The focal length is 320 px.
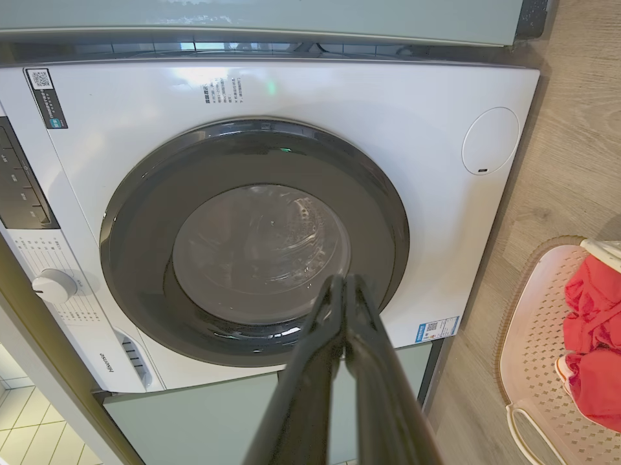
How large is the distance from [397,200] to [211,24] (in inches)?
13.59

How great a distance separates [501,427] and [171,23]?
3.159ft

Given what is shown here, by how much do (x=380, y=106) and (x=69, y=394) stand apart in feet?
2.67

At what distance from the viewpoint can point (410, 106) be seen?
0.47m

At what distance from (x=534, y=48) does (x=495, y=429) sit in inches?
31.38

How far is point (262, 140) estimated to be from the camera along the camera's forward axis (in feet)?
1.40

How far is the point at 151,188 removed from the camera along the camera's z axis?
1.483 ft

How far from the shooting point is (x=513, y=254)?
0.60m

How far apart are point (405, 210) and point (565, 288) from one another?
26.1 centimetres

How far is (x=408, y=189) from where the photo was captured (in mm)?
532

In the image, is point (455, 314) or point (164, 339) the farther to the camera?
point (455, 314)

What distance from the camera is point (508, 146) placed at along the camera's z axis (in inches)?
20.69

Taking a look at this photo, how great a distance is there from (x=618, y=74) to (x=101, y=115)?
0.68 meters

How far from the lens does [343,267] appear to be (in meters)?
0.59

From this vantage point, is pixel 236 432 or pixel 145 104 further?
pixel 236 432

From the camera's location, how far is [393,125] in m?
0.48

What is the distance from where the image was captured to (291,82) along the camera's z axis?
43.2 centimetres

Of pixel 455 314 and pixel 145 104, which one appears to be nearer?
pixel 145 104

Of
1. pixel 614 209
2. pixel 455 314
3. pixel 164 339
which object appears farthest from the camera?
pixel 455 314

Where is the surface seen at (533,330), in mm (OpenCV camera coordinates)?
(334, 148, 447)

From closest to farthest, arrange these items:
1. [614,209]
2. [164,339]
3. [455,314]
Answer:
[614,209] < [164,339] < [455,314]

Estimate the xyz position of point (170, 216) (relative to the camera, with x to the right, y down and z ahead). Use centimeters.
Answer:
(-20.4, -2.4, 48.8)

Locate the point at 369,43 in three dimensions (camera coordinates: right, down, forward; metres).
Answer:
(0.083, -0.267, 0.441)
